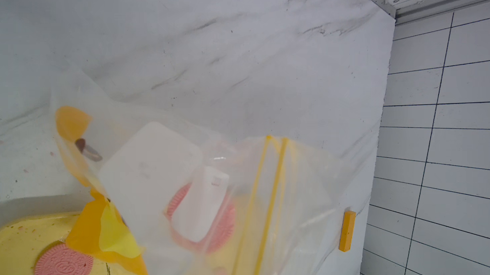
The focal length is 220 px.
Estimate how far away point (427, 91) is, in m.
0.556
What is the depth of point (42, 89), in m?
0.177
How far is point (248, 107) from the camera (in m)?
0.308
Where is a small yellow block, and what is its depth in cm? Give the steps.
Pixel: (347, 231)
Endpoints: (344, 251), (350, 211)
Apparent size = sqrt((350 - 344)^2 + (251 - 211)^2) = 40 px
Actual size: about 9.5 cm
Depth = focal length * actual size / apparent size = 220 * 9.5 / 40 = 52.2 cm
